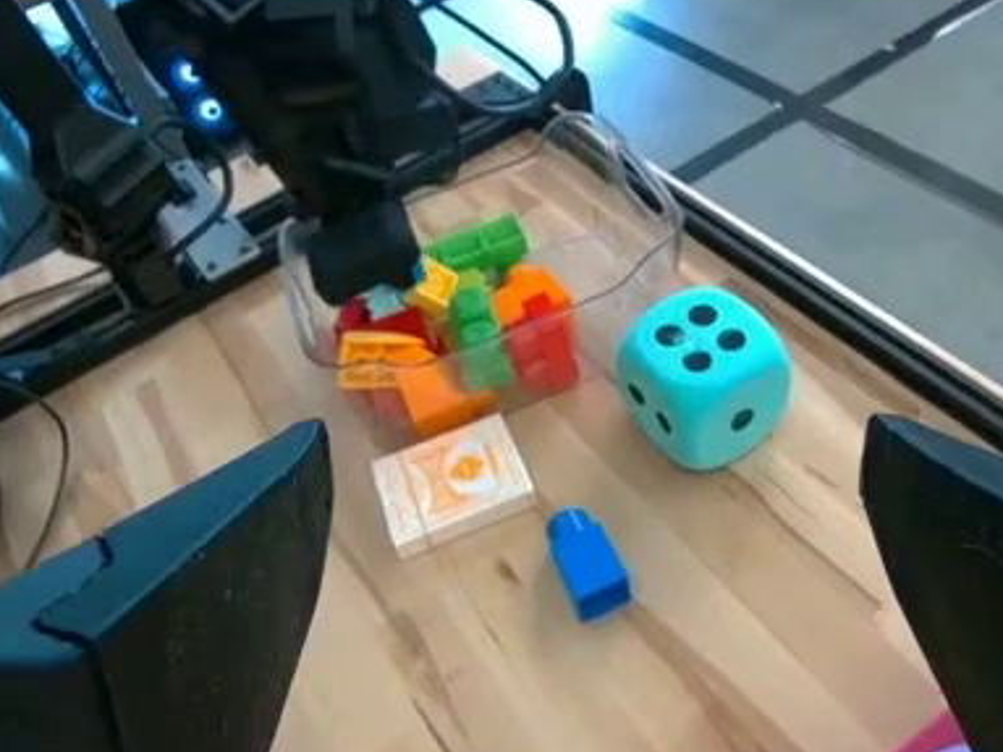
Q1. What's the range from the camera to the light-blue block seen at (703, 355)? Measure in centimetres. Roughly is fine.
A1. Close to 50 cm.

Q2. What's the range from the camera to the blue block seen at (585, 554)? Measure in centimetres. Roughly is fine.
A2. Close to 48 cm.

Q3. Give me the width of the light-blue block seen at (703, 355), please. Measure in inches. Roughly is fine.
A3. About 4 in.

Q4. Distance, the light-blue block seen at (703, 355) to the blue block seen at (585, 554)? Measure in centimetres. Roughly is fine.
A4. About 13 cm apart.

